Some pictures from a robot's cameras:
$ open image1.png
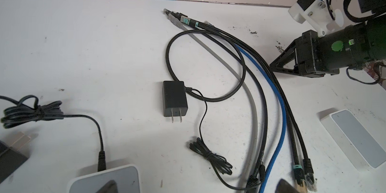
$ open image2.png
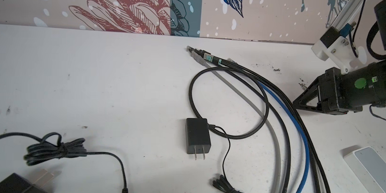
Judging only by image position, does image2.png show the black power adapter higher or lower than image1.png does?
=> lower
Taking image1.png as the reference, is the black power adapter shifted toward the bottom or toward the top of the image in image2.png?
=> toward the bottom
